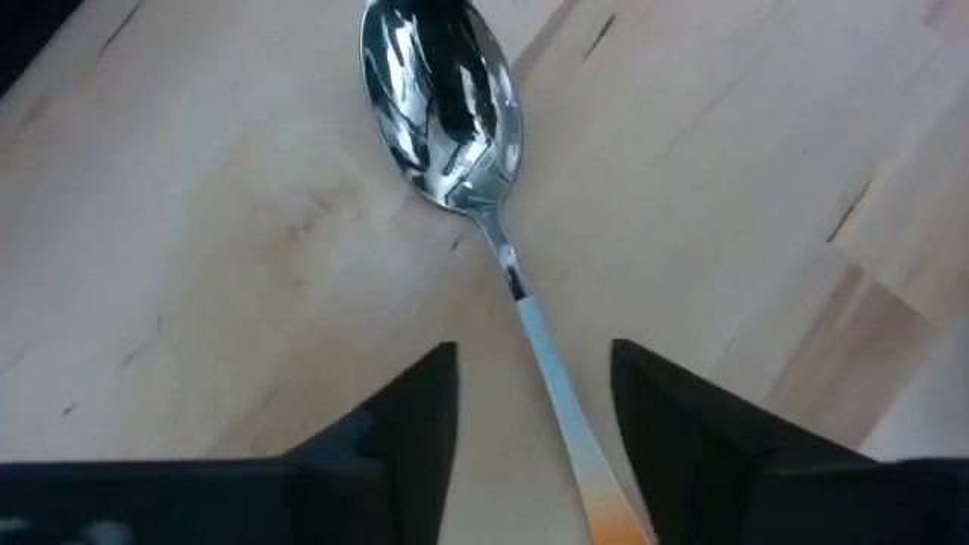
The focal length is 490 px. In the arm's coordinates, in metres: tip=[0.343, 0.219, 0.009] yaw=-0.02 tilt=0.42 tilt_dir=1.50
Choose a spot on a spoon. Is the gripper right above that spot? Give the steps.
Spoon: pixel (432, 58)
Spot straight below the gripper: (528, 357)
Offset right in the picture ≈ -0.023 m
Offset up in the picture ≈ 0.069 m
Picture right, in the arm's axes = (cos(yaw), sin(yaw)) = (cos(-0.02), sin(-0.02)) = (1.000, -0.020)
Picture up, in the arm's axes = (-sin(yaw), cos(yaw)) = (0.020, 1.000)
Move = offset right × picture right + offset up × picture up = -0.023 × (1.000, -0.020) + 0.069 × (0.020, 1.000) = (-0.022, 0.069) m
Goal = tip + move = (0.343, 0.219) + (-0.022, 0.069) = (0.321, 0.288) m
Distance to move = √((-0.022)² + 0.069²) = 0.072 m
Lined up (within 0.02 m)? 0.072 ≥ 0.02, so no
